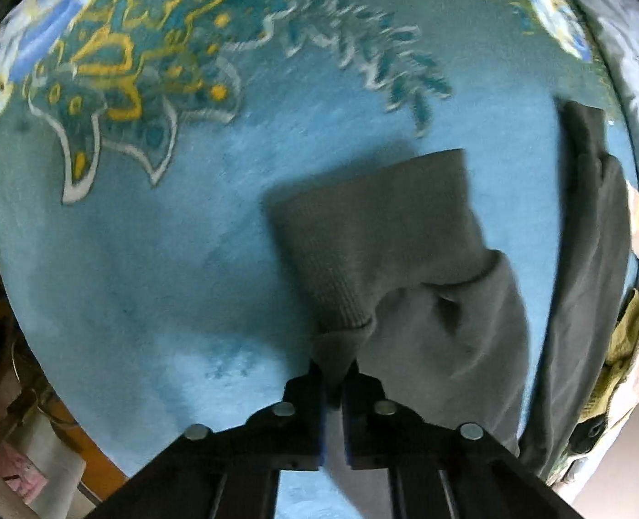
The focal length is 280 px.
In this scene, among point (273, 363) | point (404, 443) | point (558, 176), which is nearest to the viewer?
point (404, 443)

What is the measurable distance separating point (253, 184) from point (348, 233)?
0.044 meters

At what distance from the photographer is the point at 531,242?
0.524ft

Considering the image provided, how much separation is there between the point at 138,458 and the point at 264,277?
0.143m

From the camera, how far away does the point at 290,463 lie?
59mm

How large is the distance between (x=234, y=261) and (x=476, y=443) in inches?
4.24

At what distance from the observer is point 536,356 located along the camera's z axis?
188 millimetres

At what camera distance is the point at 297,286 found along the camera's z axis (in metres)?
0.120

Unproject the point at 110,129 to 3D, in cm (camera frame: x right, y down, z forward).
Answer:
(-9.2, -5.9, 8.8)

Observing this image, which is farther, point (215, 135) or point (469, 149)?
point (469, 149)

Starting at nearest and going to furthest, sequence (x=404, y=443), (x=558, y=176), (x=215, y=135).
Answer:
1. (x=404, y=443)
2. (x=215, y=135)
3. (x=558, y=176)

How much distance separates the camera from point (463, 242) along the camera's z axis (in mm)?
118

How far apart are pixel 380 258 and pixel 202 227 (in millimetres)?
74

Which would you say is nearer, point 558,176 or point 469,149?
point 469,149

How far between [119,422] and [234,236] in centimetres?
12.6

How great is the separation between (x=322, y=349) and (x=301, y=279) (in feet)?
0.098

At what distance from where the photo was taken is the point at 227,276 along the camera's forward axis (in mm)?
112

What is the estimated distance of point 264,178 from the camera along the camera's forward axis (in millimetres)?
110

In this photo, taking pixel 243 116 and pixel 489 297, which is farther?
pixel 489 297

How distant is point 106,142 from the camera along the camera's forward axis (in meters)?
0.088

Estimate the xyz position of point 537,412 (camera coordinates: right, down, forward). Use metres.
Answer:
(0.241, 0.163, 0.201)

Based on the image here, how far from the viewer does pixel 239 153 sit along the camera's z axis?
10.6 centimetres

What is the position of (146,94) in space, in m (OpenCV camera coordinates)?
(-0.076, -0.074, 0.089)
